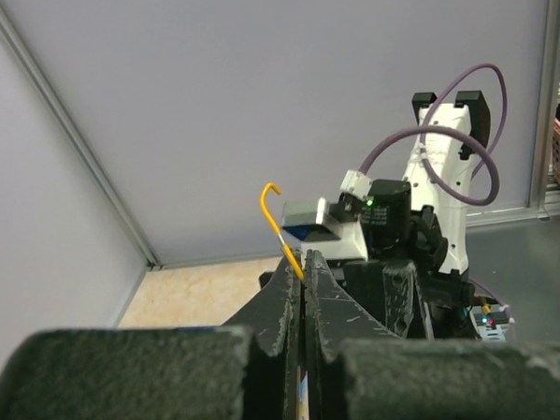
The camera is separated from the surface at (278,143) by 915mm.
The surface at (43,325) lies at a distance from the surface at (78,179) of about 340mm.
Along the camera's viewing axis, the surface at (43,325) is 843mm out.
